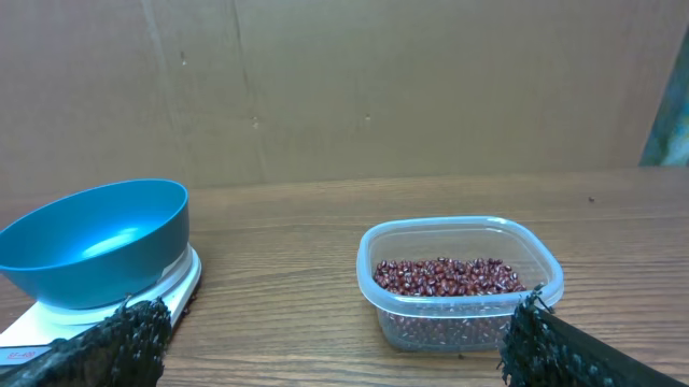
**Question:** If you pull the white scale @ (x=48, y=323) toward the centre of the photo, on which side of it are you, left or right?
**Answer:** right

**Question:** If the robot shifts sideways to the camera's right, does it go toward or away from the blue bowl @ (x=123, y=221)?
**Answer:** away from

